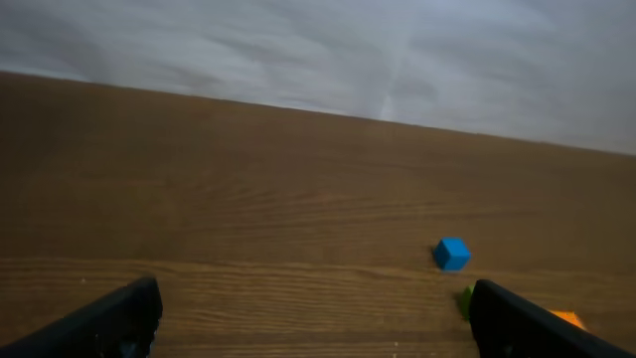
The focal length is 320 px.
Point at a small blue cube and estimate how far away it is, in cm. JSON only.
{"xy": [451, 253], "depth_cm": 36.1}
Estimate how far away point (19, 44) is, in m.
0.51
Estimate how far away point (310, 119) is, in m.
0.61
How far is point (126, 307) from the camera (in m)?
0.08
